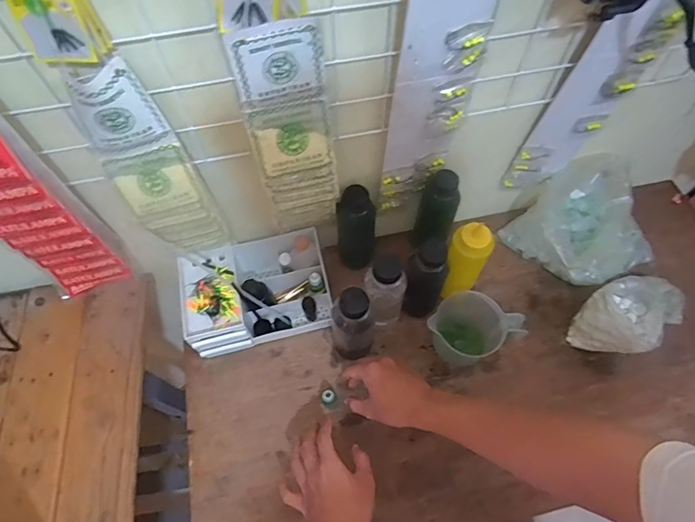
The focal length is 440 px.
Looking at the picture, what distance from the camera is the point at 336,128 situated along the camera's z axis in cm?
57.0

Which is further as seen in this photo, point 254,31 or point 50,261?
point 50,261

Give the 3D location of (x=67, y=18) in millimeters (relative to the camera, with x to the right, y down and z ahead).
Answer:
(-233, -202, 370)

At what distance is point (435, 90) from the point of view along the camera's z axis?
526 millimetres

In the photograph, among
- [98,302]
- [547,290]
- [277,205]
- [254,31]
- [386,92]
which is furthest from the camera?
[547,290]

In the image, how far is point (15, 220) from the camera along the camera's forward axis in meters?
0.529

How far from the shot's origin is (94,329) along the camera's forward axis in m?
0.668

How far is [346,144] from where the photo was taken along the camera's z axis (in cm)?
59.6

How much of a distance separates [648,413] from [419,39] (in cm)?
63.4

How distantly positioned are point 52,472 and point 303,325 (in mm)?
395

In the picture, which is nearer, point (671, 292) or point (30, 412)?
point (30, 412)

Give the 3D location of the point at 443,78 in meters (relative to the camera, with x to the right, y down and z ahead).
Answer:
(0.112, -0.211, 0.514)

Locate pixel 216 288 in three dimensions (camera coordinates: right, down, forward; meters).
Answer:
(-0.206, 0.043, 0.697)

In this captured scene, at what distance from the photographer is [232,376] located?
0.728 metres

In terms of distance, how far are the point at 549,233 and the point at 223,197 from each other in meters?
0.507

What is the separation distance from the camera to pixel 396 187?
69.1 centimetres

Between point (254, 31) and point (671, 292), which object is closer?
point (254, 31)

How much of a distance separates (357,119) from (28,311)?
580mm

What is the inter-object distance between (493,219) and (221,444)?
0.610 metres

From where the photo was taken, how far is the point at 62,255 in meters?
0.619

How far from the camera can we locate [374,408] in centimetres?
58.4

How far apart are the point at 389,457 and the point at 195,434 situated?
298mm

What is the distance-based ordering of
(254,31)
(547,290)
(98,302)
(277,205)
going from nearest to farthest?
(254,31) → (277,205) → (98,302) → (547,290)
